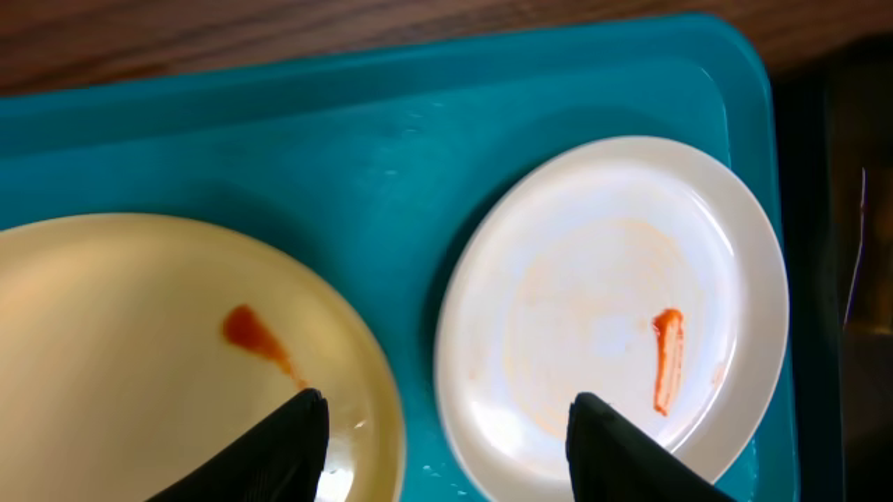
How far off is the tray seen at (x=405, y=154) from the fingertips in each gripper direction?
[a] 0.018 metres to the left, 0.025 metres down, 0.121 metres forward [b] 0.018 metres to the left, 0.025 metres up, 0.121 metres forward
b
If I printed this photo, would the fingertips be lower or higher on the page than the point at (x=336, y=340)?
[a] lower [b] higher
a
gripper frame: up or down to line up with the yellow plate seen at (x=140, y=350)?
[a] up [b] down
b
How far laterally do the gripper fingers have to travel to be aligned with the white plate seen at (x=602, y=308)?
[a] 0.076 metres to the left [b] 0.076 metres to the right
b
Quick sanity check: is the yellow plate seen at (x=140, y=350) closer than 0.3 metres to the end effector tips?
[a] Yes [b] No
a
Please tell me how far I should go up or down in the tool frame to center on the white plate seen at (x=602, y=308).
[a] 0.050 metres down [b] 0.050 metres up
a
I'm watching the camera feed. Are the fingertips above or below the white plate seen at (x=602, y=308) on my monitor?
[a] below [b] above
a
